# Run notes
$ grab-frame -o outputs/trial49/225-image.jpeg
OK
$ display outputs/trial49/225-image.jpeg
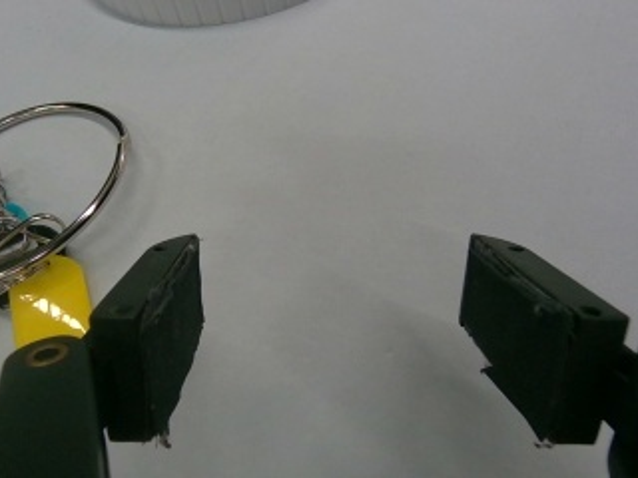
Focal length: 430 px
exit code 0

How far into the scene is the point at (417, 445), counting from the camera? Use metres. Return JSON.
{"answer_m": 0.114}
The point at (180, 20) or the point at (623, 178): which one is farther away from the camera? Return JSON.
{"answer": "point at (180, 20)"}
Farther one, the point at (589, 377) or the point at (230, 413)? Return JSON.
{"answer": "point at (230, 413)"}
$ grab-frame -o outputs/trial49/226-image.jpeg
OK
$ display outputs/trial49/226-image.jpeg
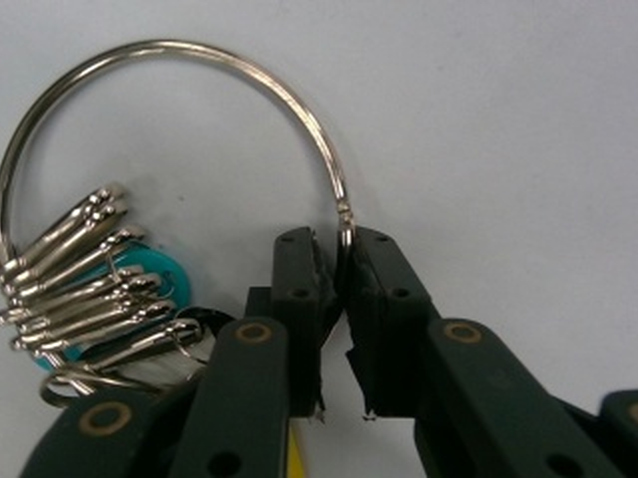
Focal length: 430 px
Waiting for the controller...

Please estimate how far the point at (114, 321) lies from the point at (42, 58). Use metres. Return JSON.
{"answer_m": 0.066}
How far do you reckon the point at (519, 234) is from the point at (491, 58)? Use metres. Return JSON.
{"answer_m": 0.043}
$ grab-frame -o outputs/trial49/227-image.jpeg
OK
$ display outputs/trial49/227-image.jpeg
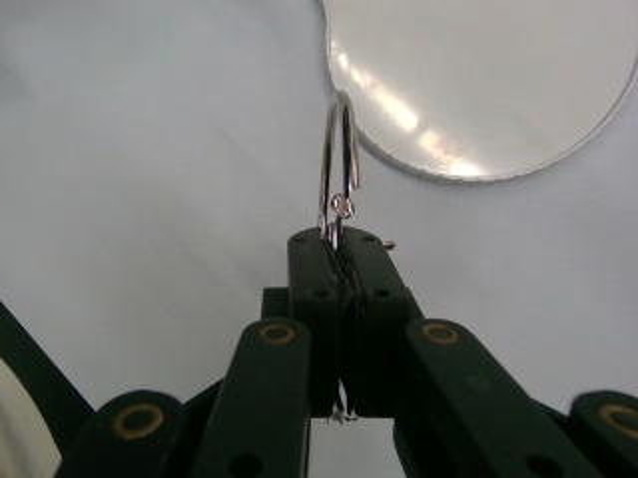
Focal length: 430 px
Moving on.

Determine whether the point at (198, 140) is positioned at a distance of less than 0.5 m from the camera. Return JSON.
{"answer": true}
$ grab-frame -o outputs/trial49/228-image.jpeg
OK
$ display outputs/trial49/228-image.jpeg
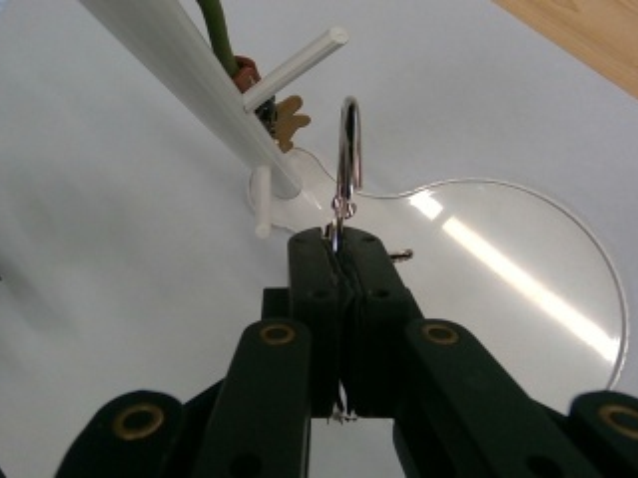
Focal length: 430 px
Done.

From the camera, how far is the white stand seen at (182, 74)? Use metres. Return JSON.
{"answer_m": 0.137}
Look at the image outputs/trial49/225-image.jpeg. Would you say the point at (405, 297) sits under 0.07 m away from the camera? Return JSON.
{"answer": false}
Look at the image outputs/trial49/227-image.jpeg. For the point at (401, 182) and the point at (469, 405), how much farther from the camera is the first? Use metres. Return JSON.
{"answer_m": 0.204}
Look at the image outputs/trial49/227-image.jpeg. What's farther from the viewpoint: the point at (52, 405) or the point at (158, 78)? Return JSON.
{"answer": "point at (52, 405)"}
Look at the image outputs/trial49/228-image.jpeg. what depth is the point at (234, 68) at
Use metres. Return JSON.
{"answer_m": 0.168}
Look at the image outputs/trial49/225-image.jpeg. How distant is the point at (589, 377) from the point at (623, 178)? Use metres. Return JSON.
{"answer_m": 0.110}
